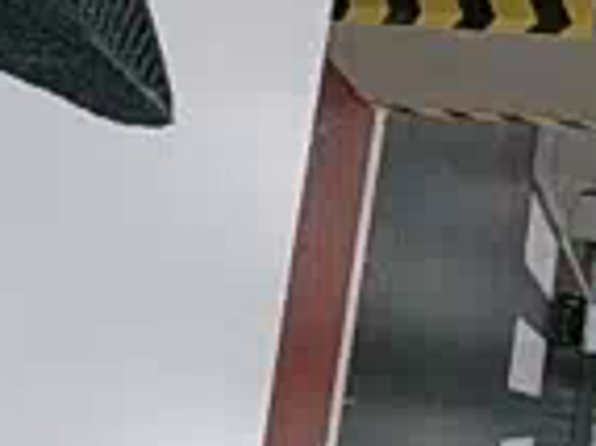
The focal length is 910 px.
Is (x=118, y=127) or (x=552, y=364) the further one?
(x=552, y=364)

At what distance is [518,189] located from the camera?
19.517ft

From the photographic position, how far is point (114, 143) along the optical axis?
40.9 centimetres

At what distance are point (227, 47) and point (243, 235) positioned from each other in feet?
0.330

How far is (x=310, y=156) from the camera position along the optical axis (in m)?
2.875

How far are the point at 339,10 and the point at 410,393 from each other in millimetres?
2050

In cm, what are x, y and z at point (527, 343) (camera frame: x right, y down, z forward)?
(179.5, 94.6, 695.1)

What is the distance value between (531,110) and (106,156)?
8.497ft

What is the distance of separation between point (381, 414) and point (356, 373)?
0.403 metres

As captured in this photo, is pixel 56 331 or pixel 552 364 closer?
pixel 56 331

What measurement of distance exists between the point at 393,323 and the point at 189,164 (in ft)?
10.739

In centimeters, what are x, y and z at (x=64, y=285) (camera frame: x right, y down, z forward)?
(-8.8, 2.6, 38.7)

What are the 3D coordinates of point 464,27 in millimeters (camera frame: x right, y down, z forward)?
(424, -495, 2317)

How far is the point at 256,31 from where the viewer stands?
51.9 cm

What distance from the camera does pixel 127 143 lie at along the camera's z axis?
0.418 metres

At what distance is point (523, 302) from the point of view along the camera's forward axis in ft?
21.777

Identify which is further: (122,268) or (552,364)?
(552,364)

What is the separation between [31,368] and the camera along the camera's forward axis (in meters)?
0.371

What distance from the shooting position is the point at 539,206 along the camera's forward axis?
696.0cm

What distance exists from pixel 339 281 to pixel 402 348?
2.704 ft

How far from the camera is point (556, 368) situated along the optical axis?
8.868m
